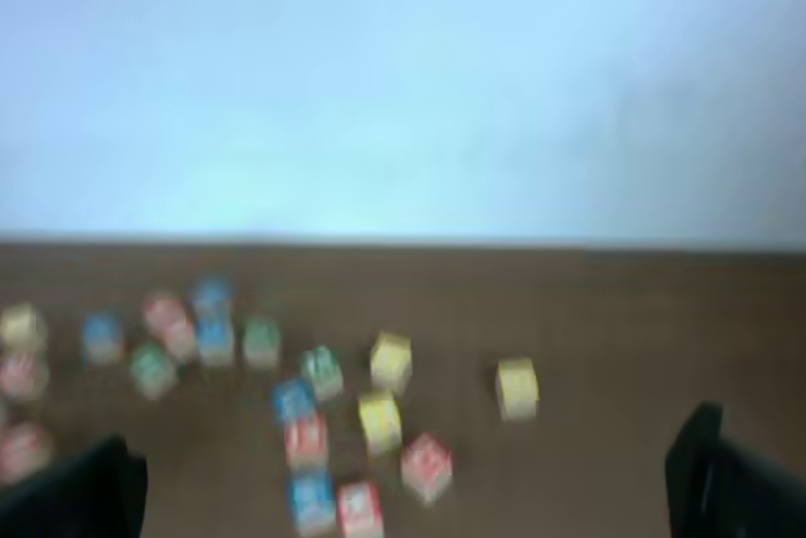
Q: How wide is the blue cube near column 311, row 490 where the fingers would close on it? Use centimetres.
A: 3.2
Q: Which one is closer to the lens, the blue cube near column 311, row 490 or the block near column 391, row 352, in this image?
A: blue cube
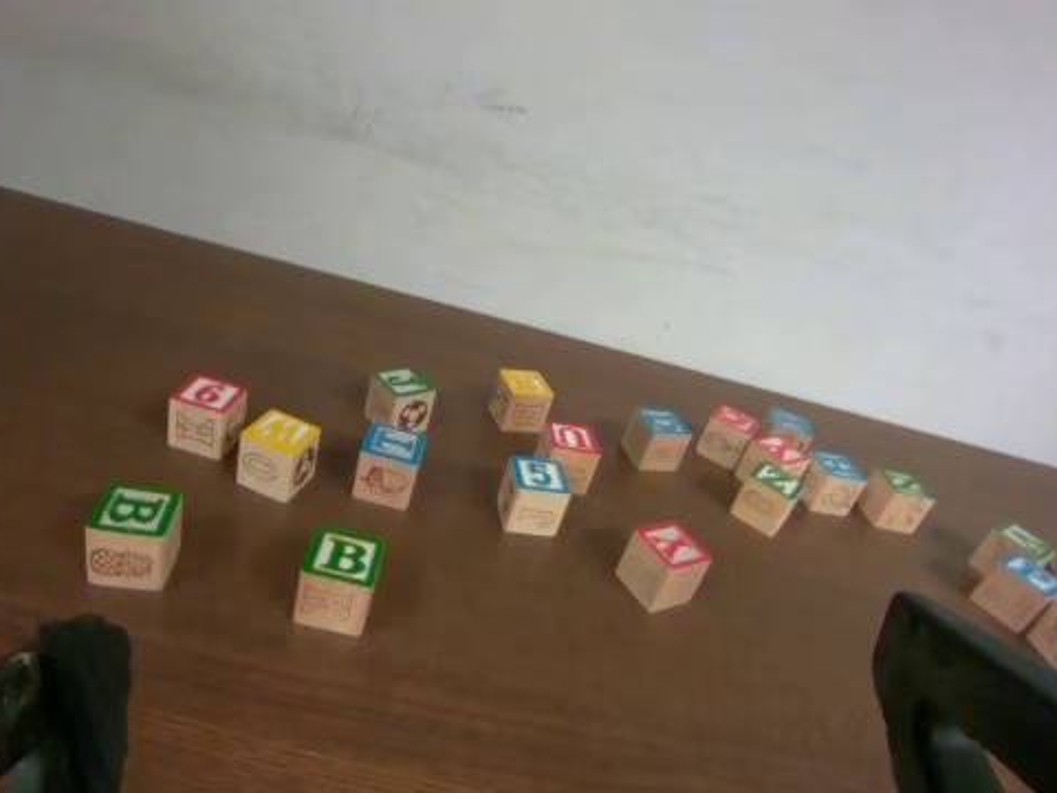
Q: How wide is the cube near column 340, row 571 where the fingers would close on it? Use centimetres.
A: 2.9
